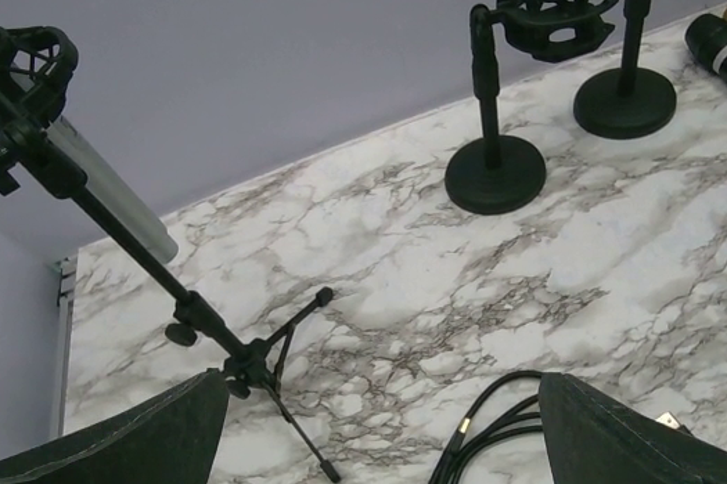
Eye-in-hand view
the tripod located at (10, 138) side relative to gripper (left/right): Left
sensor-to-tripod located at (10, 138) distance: 25.6 cm
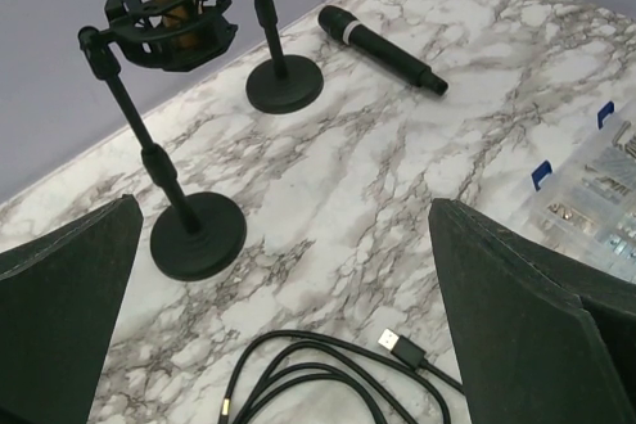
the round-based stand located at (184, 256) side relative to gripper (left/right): Left
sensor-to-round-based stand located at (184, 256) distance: 54.1 cm
